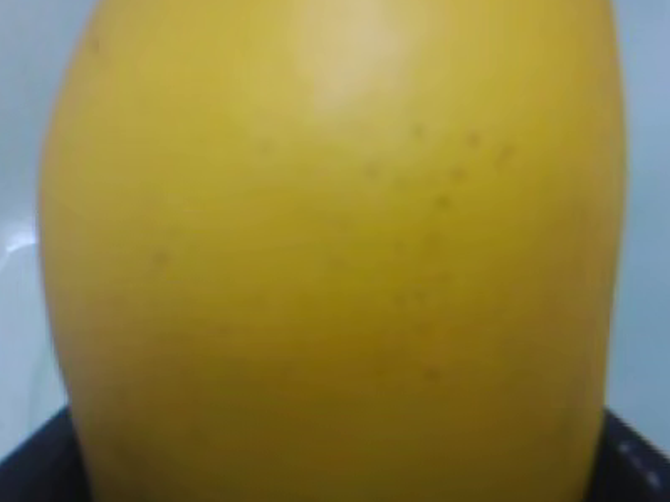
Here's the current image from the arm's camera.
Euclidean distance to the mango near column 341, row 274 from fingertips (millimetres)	60
